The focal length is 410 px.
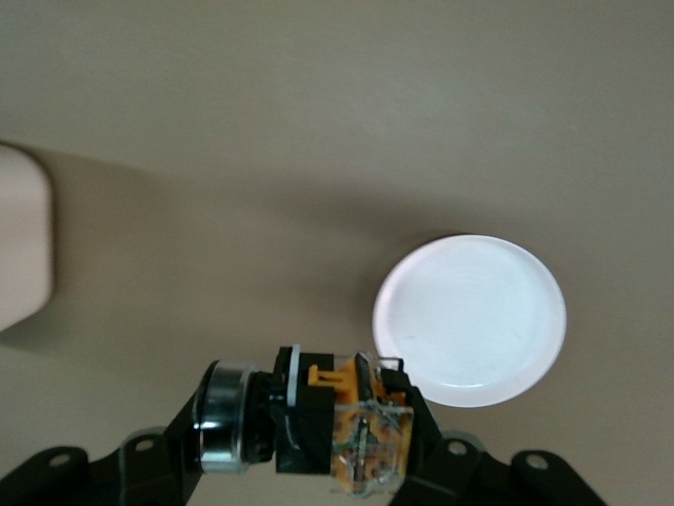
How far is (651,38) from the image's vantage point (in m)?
0.342

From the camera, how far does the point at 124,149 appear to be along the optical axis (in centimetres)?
42.8

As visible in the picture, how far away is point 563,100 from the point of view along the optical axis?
0.362 m

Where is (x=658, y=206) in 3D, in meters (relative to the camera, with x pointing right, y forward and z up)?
(0.294, 0.371, 0.045)

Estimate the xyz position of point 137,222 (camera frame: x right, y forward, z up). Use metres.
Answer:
(-0.222, 0.446, 0.035)

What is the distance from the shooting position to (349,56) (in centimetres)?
37.8

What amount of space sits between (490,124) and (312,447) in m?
0.344

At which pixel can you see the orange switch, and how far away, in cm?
(353, 423), 11.9 cm

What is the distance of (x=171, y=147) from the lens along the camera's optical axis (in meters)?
0.421

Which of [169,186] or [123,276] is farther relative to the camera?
[123,276]

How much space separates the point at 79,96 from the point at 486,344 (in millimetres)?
496

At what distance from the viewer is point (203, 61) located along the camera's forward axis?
39.7 cm

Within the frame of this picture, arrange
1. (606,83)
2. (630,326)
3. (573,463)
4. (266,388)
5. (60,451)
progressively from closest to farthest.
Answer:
1. (60,451)
2. (266,388)
3. (606,83)
4. (630,326)
5. (573,463)

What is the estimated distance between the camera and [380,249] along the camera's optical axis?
41.7 cm

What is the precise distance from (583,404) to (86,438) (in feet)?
1.972

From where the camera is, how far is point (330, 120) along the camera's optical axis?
39.4 cm

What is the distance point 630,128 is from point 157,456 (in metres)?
0.431
